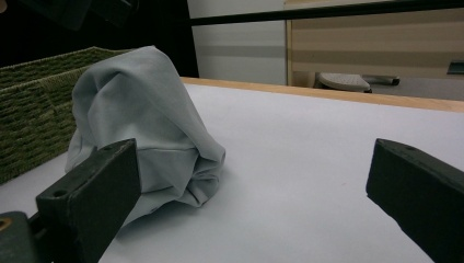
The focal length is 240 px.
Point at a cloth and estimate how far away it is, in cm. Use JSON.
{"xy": [132, 101], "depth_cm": 21.1}
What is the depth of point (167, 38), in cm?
155.5
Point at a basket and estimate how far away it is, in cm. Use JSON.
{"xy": [37, 124], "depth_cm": 36.2}
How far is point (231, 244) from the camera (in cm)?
21.3
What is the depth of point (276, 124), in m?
0.391
